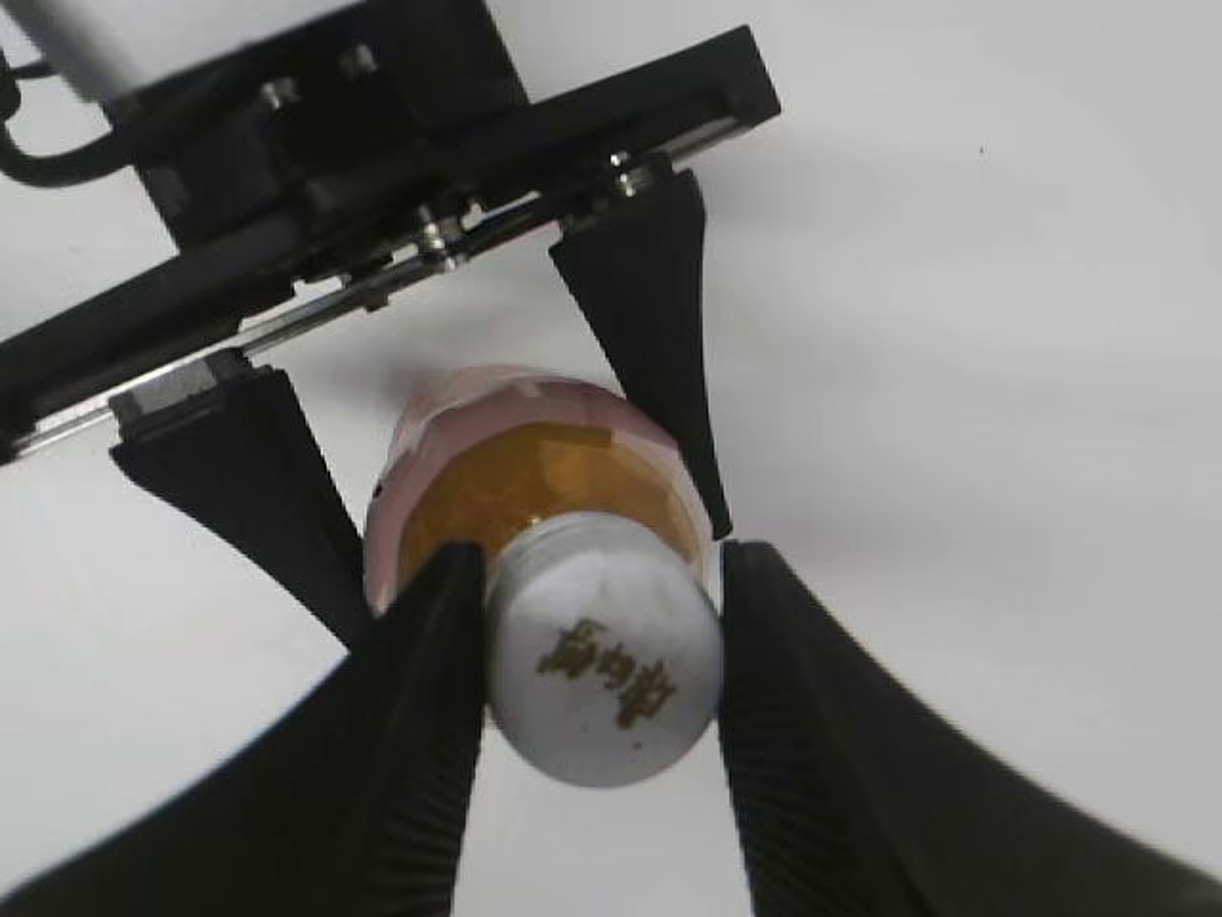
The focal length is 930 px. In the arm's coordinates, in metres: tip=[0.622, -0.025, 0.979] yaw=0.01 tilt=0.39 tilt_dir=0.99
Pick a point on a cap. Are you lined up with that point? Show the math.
Cap: at (610, 660)
Where the gripper would land: (606, 620)
Offset right in the image ≈ -0.003 m
Offset up in the image ≈ 0.000 m
Image right, in the arm's axes = (cos(yaw), sin(yaw)) = (cos(0.01), sin(0.01)) = (1.000, 0.010)
Image up, in the arm's axes = (-sin(yaw), cos(yaw)) = (-0.010, 1.000)
Move = offset right × image right + offset up × image up = -0.003 × (1.000, 0.010) + 0.000 × (-0.010, 1.000) = (-0.003, 0.000) m
New position = tip + move = (0.622, -0.025) + (-0.003, 0.000) = (0.619, -0.025) m
Distance to move = √((-0.003)² + 0.000²) = 0.003 m
Lined up (within 0.02 m)? 0.003 < 0.02, so yes
